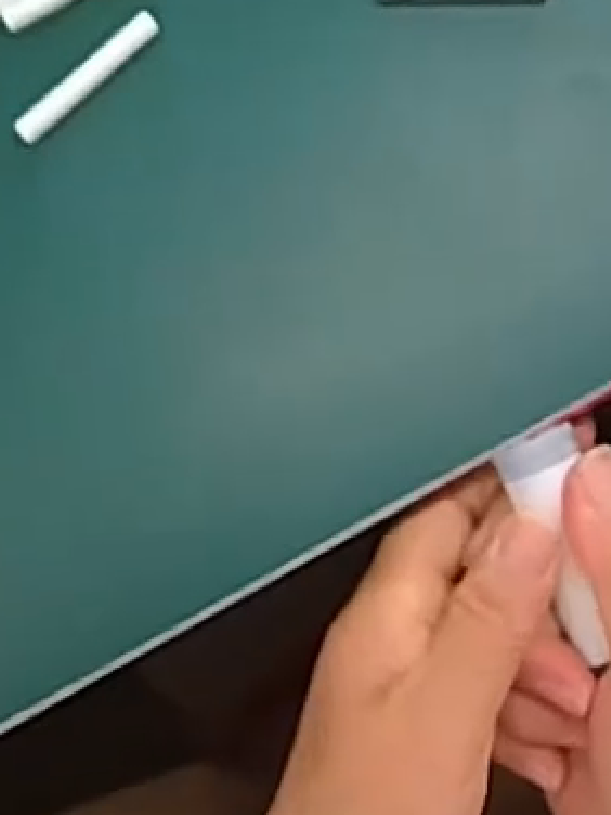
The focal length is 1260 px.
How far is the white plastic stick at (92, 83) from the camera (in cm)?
29.0
